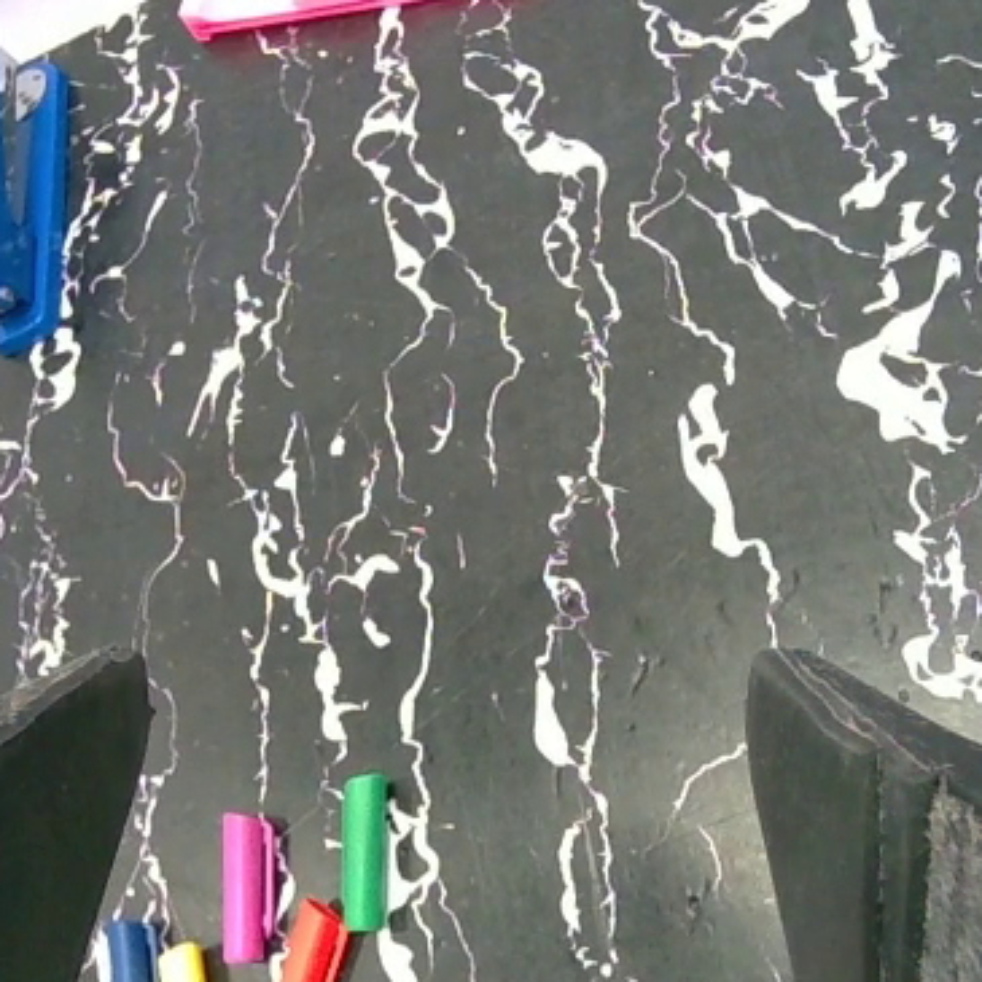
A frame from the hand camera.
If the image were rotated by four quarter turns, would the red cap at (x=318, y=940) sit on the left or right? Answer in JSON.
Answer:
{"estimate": "left"}
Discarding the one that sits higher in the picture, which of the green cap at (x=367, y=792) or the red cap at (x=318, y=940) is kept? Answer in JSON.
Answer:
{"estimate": "the red cap"}
